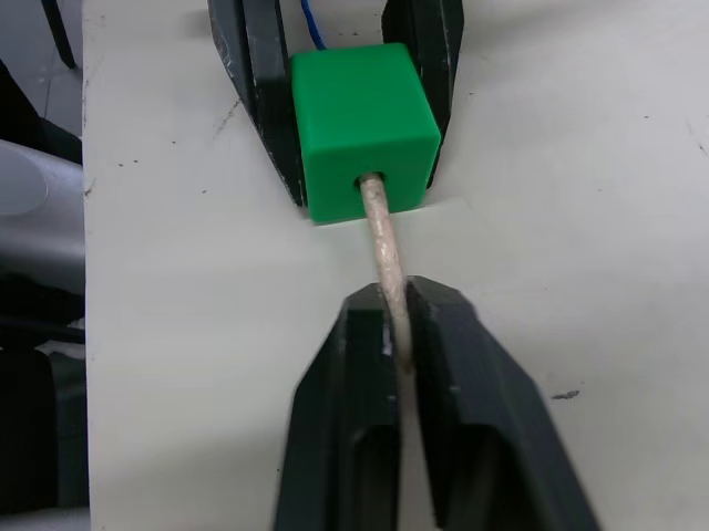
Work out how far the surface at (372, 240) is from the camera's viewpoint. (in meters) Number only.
0.110
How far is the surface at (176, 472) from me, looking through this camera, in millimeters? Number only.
89
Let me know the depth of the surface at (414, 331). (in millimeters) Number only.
92
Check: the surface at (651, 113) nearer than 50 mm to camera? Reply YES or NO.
NO
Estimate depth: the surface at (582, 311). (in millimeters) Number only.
101
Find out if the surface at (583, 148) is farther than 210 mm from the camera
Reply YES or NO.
NO
